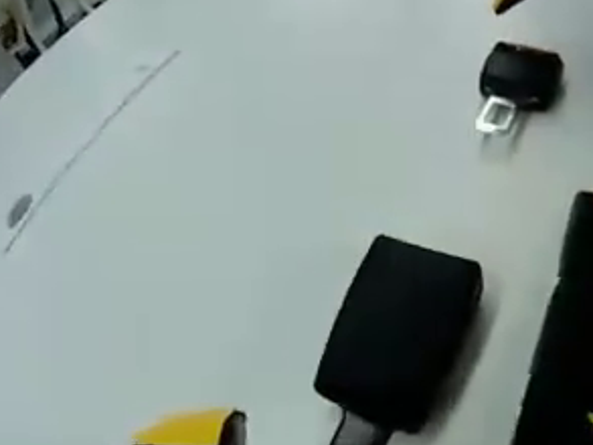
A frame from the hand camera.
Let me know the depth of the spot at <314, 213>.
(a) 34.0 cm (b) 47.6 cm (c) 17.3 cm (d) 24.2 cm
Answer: d
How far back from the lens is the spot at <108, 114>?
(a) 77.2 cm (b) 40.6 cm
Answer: b
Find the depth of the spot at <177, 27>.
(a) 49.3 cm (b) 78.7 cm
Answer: a
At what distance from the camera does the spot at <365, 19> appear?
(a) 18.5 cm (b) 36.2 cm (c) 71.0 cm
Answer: b
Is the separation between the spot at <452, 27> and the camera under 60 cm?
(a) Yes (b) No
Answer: a
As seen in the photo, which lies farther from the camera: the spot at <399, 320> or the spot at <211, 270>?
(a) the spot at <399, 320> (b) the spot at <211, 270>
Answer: b
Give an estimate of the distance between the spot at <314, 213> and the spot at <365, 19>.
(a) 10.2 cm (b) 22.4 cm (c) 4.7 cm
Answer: b
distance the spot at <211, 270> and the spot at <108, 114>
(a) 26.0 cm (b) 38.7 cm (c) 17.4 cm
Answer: a
